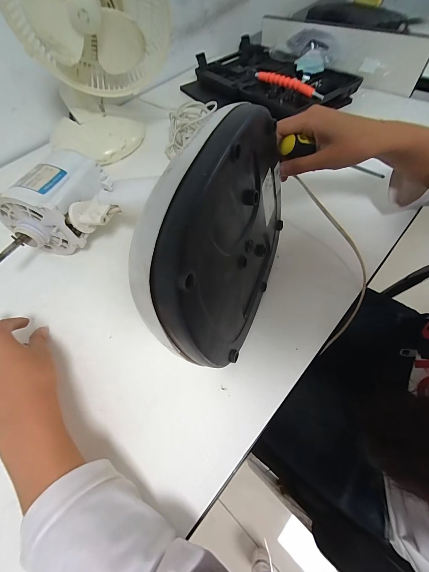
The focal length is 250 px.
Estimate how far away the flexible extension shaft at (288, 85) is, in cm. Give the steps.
Edge pixels: (255, 72), (323, 96)
Physical size: about 15.0 cm
Size in the image = sqrt((323 - 255)^2 + (96 - 72)^2) = 72 px
Distance = focal length * physical size / size in the image = 250 * 15.0 / 72 = 52.1 cm
